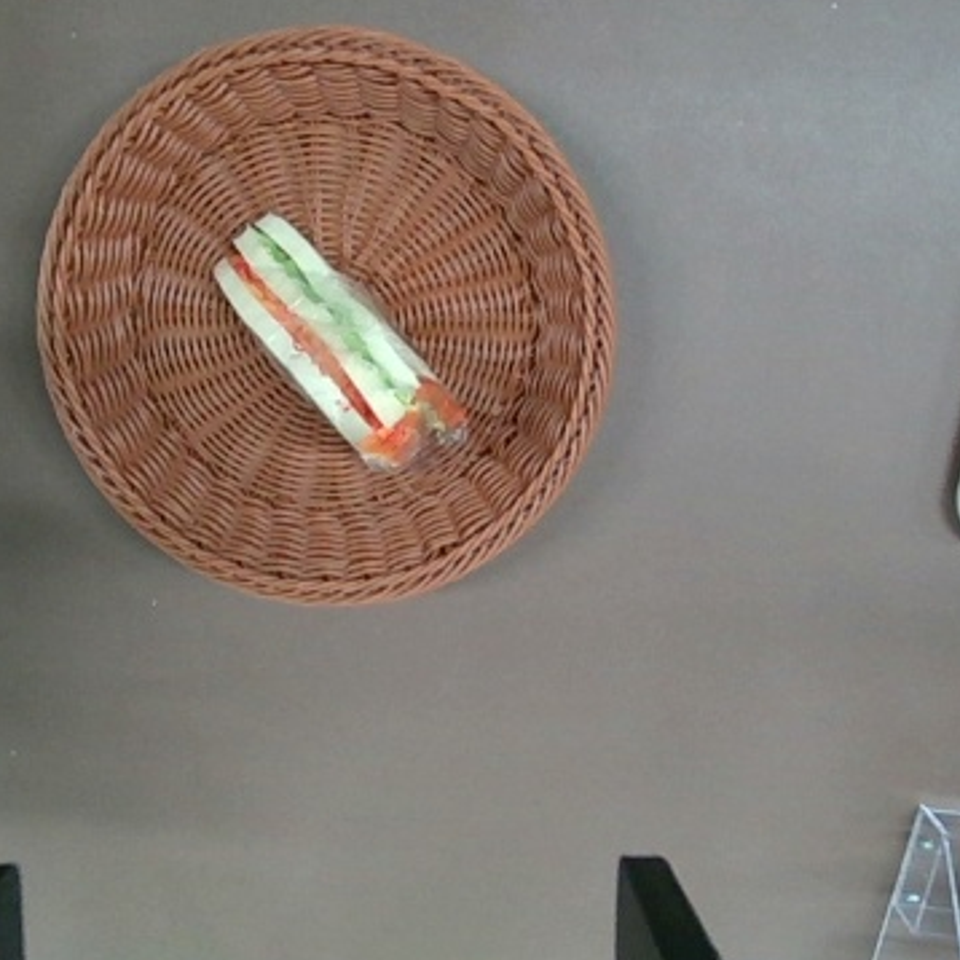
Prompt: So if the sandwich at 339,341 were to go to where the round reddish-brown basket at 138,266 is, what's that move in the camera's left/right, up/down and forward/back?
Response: Left 11.5 centimetres, then up 4.7 centimetres, then forward 5.6 centimetres.

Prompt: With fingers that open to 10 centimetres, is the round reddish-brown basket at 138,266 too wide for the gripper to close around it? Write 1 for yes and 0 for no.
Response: 1

